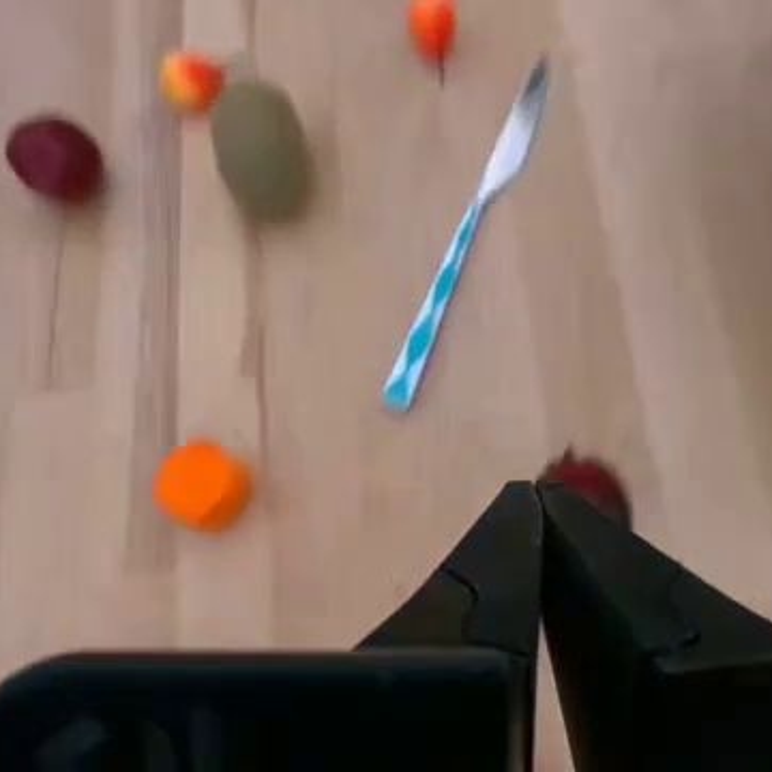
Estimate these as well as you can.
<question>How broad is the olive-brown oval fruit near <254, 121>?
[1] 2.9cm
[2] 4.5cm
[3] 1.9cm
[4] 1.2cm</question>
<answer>[2] 4.5cm</answer>
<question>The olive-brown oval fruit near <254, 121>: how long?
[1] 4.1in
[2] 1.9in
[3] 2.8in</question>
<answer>[3] 2.8in</answer>
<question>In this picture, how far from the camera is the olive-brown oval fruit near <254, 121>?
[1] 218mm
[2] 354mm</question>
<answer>[2] 354mm</answer>
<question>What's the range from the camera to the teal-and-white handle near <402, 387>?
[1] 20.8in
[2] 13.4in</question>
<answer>[2] 13.4in</answer>
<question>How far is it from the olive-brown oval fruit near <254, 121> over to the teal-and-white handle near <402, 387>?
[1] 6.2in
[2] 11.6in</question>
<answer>[1] 6.2in</answer>
